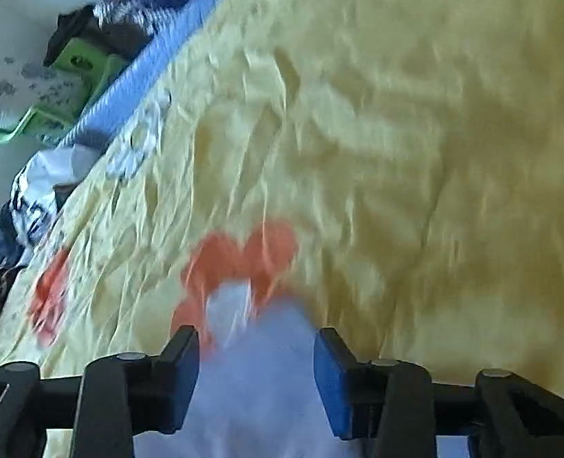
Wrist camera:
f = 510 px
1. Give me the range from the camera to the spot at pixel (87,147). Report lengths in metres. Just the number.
0.697
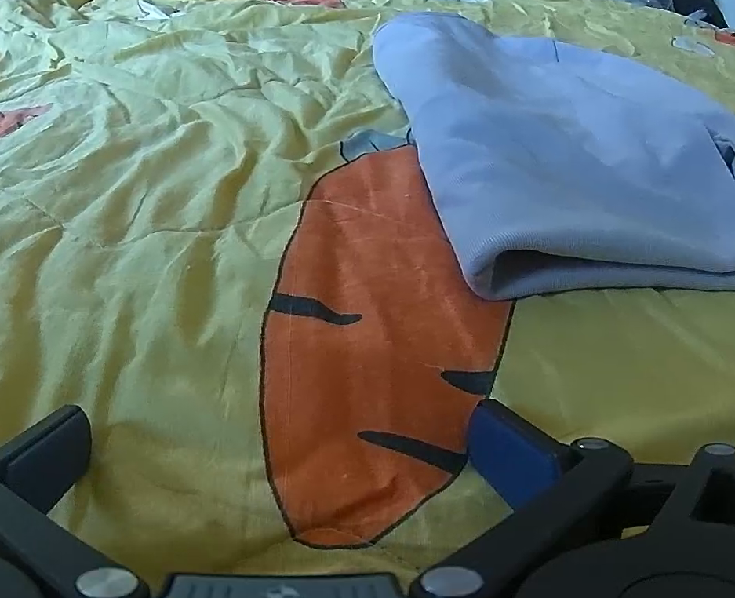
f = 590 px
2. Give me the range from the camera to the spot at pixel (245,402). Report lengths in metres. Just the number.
0.152
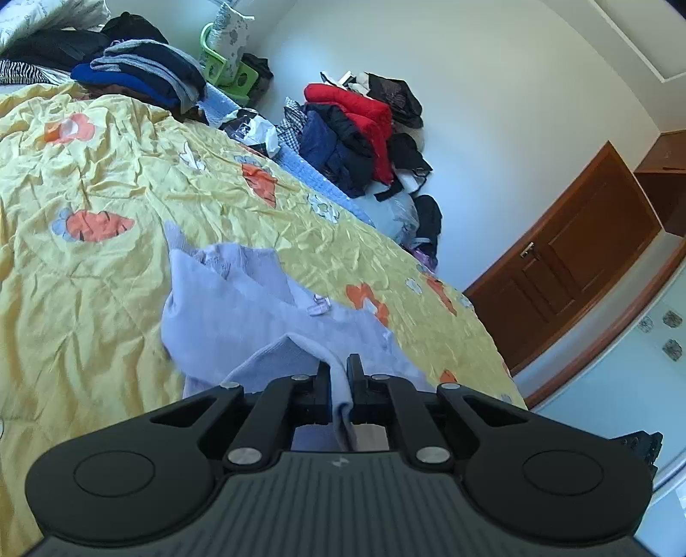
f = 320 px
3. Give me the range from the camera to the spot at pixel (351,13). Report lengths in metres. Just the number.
1.846
